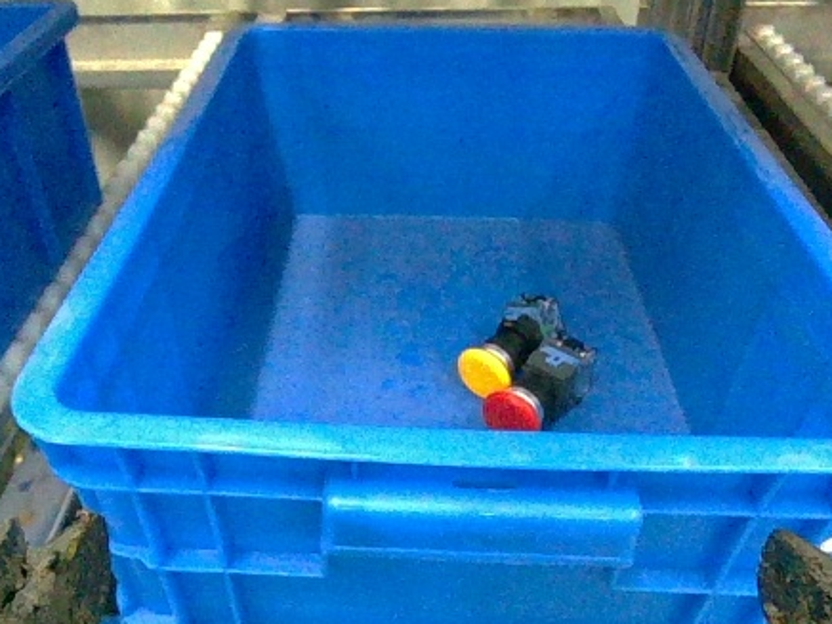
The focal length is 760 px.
How far is the yellow button at 483,371 beyond where the jaws currently end, along the gripper axis? -> 13.4 inches
Is the red button at 510,409 on the left or right of the gripper as seen in the photo? -> right
Would the gripper still be short of the red button at 510,409 after advancing 26 inches in the direction it points? -> no
Find the left/right offset of the yellow button at 483,371 relative to the tips of the gripper. -> right 2.4 inches
